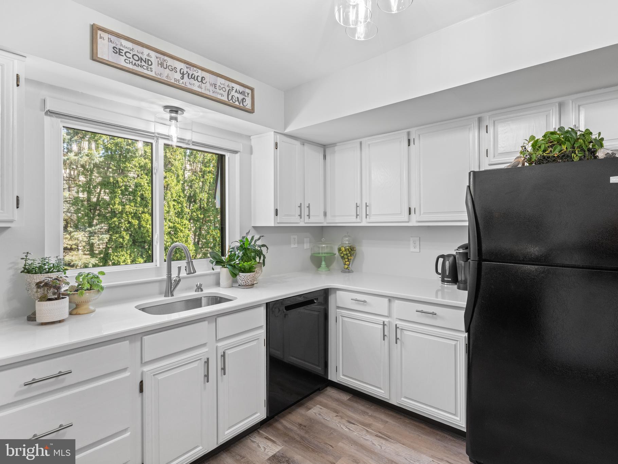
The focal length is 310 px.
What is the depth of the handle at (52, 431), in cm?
118.2
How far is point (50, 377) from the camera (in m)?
1.177
